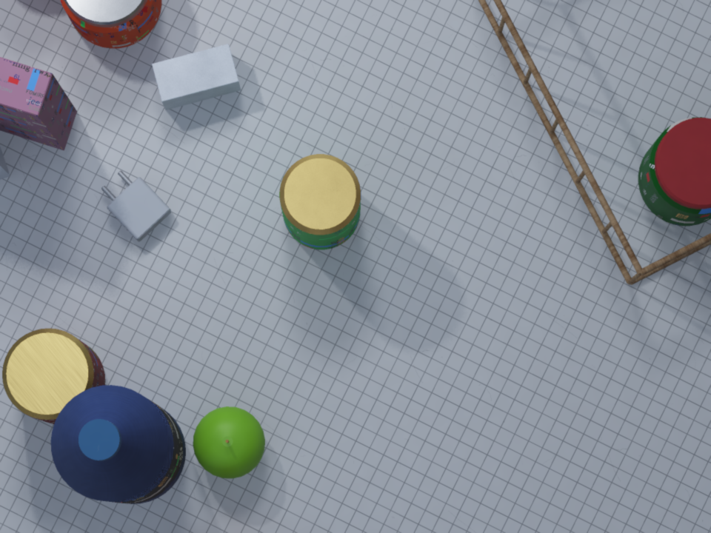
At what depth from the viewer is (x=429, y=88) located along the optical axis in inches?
88.18

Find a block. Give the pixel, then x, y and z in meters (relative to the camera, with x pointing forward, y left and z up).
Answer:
(196, 77), at (2.194, 0.133, 0.159)

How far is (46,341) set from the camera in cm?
210.7

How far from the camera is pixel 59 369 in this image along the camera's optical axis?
6.906 ft

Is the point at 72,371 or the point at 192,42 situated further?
the point at 192,42

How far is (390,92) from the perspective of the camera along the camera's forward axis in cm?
223.9

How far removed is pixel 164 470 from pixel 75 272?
0.269 metres

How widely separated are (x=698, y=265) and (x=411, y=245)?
9.66 inches

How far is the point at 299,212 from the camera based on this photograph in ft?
6.910

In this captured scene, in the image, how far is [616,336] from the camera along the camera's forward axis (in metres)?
2.219

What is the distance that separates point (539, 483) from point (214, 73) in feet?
1.447

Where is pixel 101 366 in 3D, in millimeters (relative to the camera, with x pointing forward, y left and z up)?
(2197, 213, -84)

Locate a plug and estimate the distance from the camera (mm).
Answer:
(137, 207), 2208 mm

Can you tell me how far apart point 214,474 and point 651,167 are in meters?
0.442

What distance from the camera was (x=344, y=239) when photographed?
220.1 centimetres

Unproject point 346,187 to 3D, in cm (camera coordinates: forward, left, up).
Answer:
(210.8, 0.7, 6.4)

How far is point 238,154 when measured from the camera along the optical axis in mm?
2234
